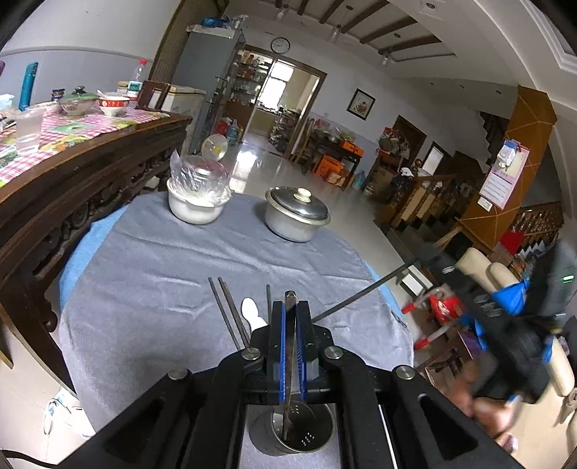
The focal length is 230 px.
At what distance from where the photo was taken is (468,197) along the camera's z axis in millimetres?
2890

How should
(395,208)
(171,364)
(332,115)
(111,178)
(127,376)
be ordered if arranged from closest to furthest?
1. (127,376)
2. (171,364)
3. (111,178)
4. (395,208)
5. (332,115)

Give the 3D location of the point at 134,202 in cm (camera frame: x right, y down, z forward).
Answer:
(-43.1, -9.6, 54.5)

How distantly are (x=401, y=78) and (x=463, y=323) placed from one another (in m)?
4.982

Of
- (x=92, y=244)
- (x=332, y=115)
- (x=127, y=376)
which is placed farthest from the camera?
(x=332, y=115)

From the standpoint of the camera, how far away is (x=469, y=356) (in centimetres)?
82.0

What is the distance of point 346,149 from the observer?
4.005 metres

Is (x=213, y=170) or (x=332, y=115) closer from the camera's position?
(x=213, y=170)

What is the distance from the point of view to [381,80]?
3.880m

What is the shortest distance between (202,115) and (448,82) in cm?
408.1

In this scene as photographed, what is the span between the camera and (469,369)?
117mm

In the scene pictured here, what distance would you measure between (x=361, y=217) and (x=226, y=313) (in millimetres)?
3202

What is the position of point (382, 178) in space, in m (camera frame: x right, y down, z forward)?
(2.071, -1.240, 4.733)

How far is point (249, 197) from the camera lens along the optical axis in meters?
0.865

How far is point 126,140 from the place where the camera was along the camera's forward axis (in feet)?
1.430

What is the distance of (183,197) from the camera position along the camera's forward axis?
0.524 metres

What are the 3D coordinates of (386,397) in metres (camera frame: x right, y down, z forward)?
(0.033, 0.053, 0.058)

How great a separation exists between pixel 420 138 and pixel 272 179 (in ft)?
13.119

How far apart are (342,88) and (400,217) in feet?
9.629

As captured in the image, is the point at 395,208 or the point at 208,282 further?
the point at 395,208

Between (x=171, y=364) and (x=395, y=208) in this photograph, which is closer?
(x=171, y=364)

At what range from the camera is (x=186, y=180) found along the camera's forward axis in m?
0.520

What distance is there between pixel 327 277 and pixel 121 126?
71.6 centimetres
